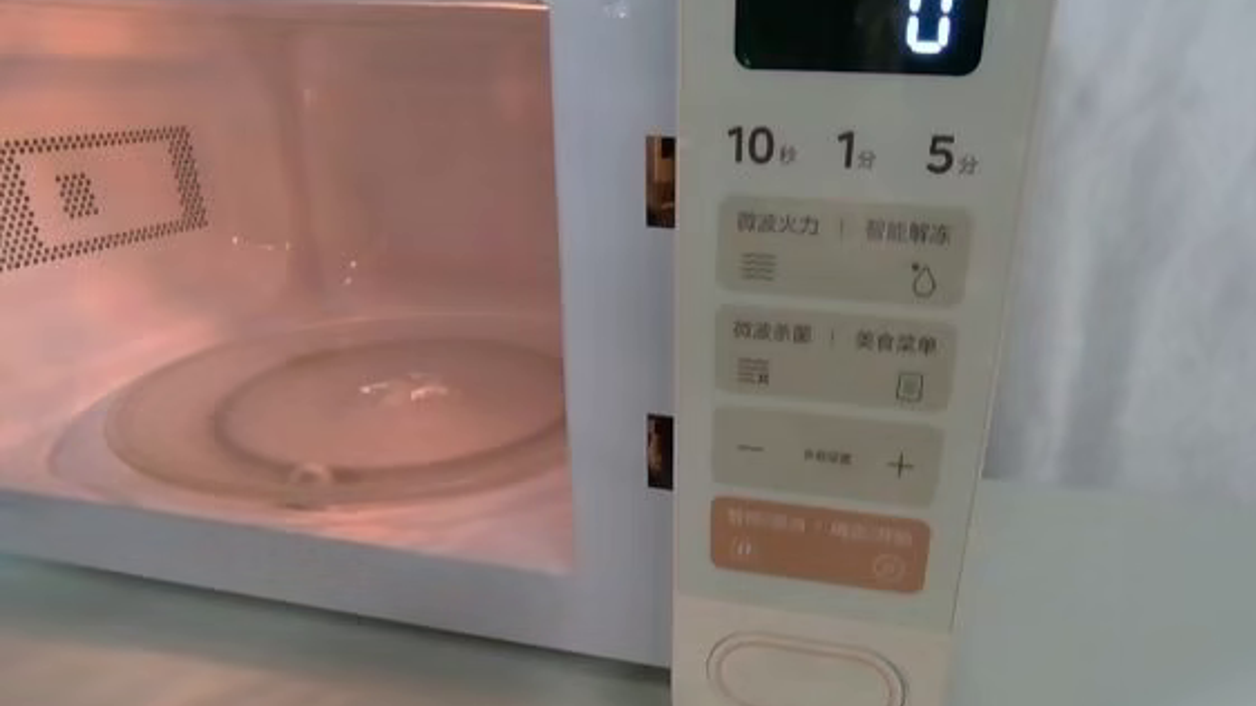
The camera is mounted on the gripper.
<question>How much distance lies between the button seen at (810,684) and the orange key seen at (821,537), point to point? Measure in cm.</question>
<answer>about 5.0 centimetres</answer>
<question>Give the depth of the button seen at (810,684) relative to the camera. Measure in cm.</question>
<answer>about 25.7 centimetres</answer>
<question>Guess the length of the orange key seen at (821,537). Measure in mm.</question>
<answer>about 58 millimetres</answer>
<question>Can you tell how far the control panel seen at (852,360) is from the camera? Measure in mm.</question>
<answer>about 214 millimetres</answer>
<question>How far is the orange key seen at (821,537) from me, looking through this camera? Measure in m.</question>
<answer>about 0.235 metres</answer>
